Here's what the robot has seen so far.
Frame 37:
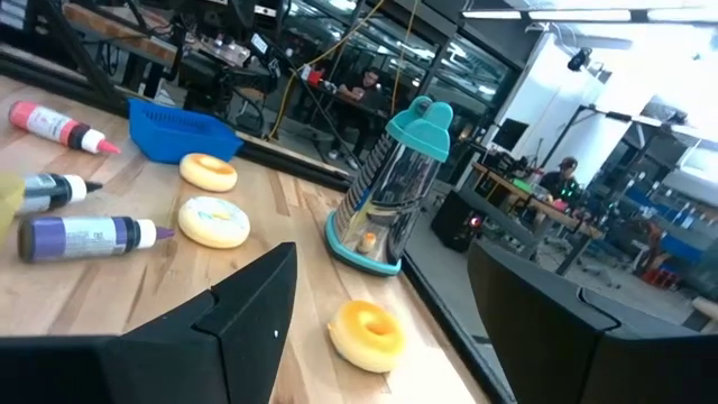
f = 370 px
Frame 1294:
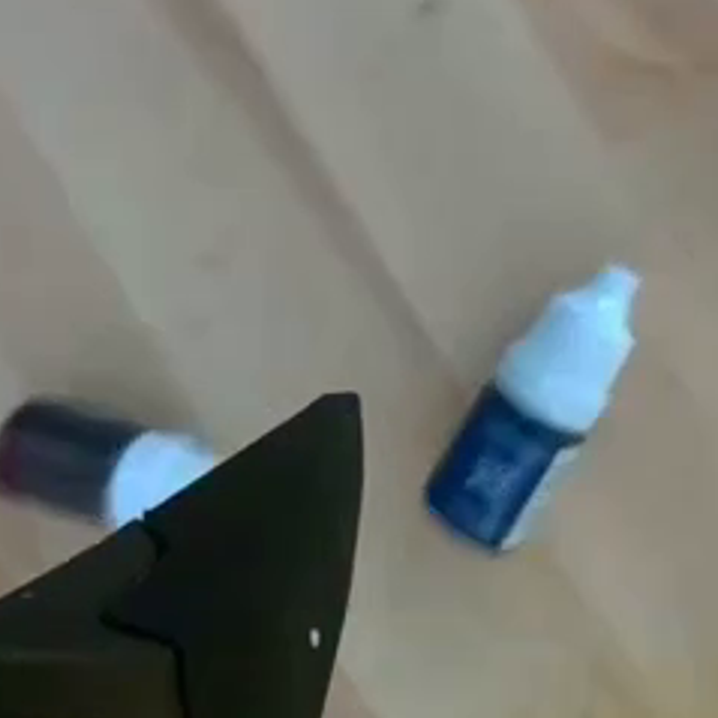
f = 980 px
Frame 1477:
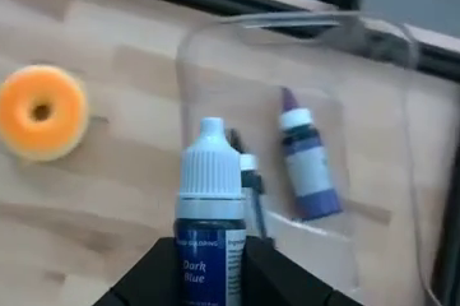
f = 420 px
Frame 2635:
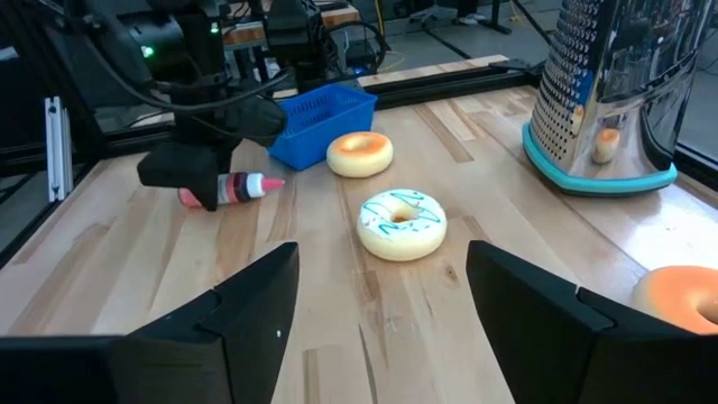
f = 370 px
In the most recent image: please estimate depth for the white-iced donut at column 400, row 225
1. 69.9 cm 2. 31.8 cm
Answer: 2. 31.8 cm
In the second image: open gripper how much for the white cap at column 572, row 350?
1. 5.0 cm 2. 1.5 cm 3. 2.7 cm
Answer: 2. 1.5 cm
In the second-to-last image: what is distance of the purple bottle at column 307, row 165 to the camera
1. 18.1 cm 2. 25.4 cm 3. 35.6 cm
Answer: 3. 35.6 cm
